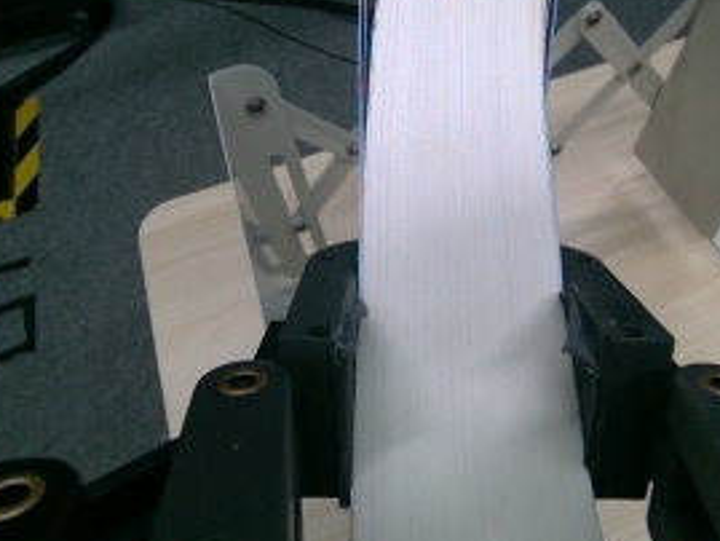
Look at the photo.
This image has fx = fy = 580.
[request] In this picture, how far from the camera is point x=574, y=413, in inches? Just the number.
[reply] 3.3
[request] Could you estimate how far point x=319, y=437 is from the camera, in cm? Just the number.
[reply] 7.8
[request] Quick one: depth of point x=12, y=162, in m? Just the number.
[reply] 1.303
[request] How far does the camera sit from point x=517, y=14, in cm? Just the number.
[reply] 12.2
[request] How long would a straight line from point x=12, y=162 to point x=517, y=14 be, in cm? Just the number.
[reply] 143.1
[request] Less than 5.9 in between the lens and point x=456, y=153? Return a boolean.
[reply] true
